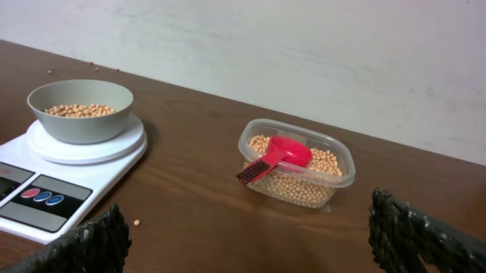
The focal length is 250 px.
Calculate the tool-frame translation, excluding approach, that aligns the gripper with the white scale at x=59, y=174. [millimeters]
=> left 212 millimetres and down 89 millimetres
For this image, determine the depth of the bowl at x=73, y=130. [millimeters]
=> 287 millimetres
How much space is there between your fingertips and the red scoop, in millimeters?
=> 267 millimetres
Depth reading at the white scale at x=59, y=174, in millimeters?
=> 284 millimetres
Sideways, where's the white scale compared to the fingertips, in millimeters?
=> left 212 millimetres
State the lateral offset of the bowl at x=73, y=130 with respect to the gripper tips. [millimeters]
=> left 198 millimetres
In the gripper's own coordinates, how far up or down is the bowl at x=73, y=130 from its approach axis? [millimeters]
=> down 43 millimetres
